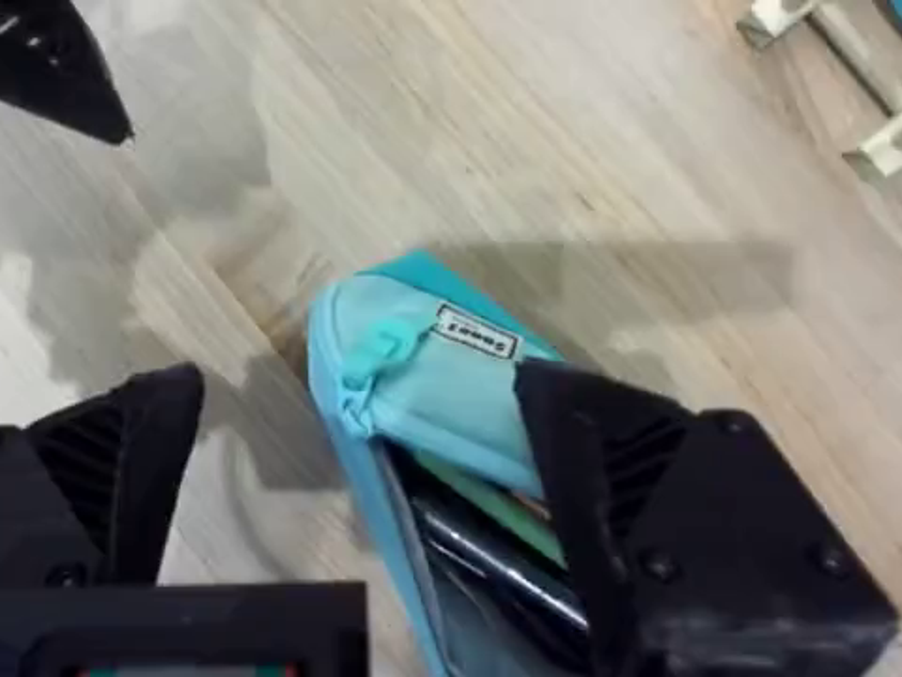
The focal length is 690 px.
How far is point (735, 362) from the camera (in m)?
0.28
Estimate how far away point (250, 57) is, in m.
0.31
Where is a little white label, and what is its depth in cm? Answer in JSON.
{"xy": [461, 328], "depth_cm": 25.7}
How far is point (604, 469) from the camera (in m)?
0.12
